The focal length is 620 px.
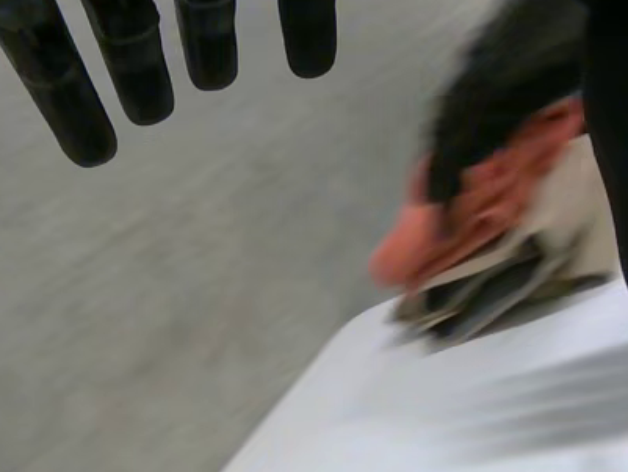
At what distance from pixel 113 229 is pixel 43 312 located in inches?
5.64

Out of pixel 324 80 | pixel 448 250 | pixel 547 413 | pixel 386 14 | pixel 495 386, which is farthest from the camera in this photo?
pixel 386 14

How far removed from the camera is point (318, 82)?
3.823 ft

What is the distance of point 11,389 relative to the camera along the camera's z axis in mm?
625

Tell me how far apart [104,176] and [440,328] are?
47.2 centimetres

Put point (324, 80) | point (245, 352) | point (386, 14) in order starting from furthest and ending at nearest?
point (386, 14) → point (324, 80) → point (245, 352)

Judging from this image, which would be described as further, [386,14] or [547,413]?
[386,14]

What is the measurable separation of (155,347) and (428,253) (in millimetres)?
367

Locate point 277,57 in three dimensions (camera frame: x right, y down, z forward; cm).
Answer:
(-6.4, -31.7, 111.8)

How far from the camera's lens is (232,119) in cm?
98.4

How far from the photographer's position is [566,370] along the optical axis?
42.0 cm

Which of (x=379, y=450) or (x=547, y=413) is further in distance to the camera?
(x=379, y=450)

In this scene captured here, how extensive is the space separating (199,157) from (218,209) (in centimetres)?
8.3

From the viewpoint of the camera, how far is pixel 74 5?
2.837 ft

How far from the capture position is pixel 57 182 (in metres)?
0.753

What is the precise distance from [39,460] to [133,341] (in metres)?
0.169

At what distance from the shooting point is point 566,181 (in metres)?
0.486

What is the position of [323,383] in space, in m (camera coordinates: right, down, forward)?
(0.012, 0.184, 0.757)

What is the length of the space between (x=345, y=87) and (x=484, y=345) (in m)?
0.786

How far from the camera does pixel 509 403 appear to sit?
430mm

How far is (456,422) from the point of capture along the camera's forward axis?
0.456m

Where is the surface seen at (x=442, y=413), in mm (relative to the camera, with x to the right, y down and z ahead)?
(103, 142, 483)

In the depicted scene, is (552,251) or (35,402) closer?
(552,251)
